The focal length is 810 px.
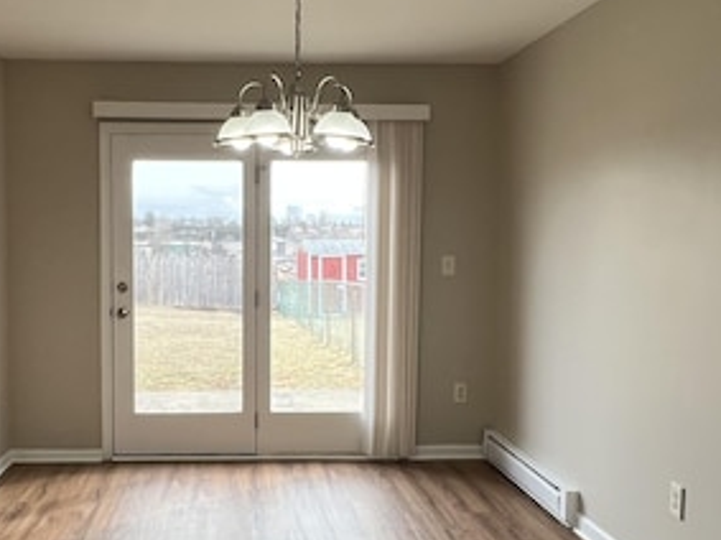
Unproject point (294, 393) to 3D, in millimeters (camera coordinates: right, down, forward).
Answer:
(-429, 764, 4979)

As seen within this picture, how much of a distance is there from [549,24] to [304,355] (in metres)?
2.29

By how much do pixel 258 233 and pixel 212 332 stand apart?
664 mm

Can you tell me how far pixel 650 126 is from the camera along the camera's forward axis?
3.42 m

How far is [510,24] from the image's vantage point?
4.17m

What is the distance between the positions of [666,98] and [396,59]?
194 cm

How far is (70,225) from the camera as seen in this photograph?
463 centimetres

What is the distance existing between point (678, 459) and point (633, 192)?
3.58 ft

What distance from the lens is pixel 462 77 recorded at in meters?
5.07

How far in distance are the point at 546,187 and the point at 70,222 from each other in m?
2.69

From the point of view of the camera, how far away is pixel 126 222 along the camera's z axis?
4689 mm

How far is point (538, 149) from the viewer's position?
454 cm

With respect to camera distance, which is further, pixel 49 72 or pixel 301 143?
pixel 49 72

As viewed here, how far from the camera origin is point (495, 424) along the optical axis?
16.8ft

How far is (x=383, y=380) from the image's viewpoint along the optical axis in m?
4.96

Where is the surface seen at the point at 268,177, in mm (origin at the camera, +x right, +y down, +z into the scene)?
(-568, -555, 4827)

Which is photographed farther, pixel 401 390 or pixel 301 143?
pixel 401 390

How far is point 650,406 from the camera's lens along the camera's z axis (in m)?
3.37

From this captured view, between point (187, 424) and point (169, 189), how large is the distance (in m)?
1.43

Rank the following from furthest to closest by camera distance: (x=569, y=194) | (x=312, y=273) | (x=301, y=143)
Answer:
1. (x=312, y=273)
2. (x=569, y=194)
3. (x=301, y=143)

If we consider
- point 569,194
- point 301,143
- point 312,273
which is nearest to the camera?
point 301,143

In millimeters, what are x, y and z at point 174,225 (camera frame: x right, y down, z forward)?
(-1130, -267, 4759)

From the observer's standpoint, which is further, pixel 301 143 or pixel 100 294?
pixel 100 294
